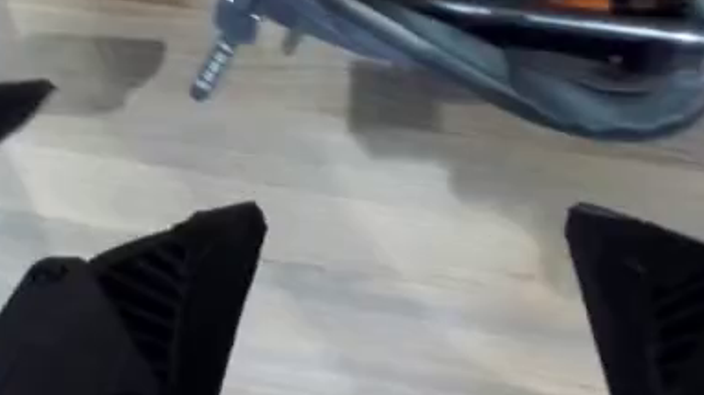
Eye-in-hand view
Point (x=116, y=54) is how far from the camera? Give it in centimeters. Looks like 37.9 centimeters.
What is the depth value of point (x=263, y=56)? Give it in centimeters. Roughly 35.7 centimeters.
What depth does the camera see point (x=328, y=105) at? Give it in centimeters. Close to 35.8 centimeters.
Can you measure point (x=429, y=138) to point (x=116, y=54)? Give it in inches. Close to 7.0 inches.
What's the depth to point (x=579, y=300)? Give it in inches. That's 14.2 inches.
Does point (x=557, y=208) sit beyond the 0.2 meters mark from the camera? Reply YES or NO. YES
